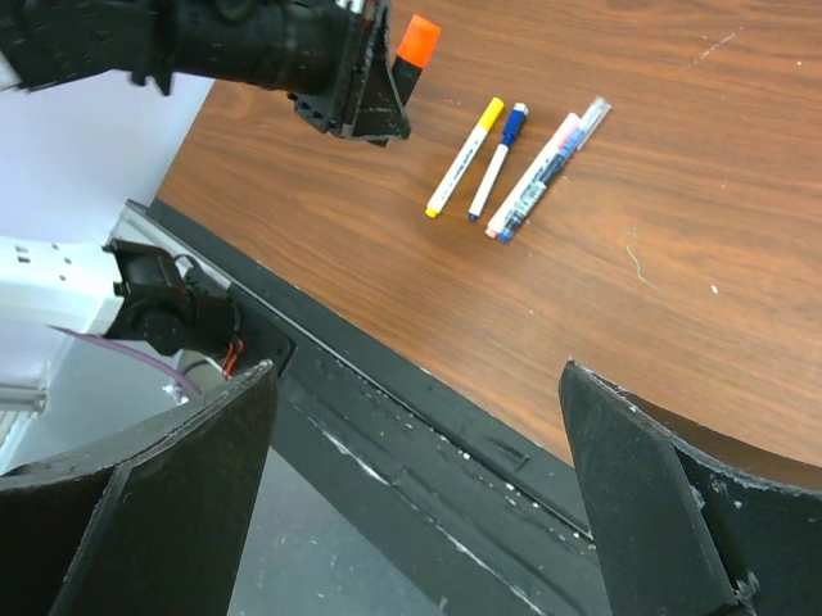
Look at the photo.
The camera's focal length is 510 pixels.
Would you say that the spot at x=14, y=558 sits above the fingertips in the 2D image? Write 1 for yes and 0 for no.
0
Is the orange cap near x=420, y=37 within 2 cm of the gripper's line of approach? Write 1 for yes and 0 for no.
0
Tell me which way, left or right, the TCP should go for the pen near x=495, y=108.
right
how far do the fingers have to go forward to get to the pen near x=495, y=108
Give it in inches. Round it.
14 in
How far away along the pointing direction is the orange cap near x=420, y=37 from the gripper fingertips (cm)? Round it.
34 cm
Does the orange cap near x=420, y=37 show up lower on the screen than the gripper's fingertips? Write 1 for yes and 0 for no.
0
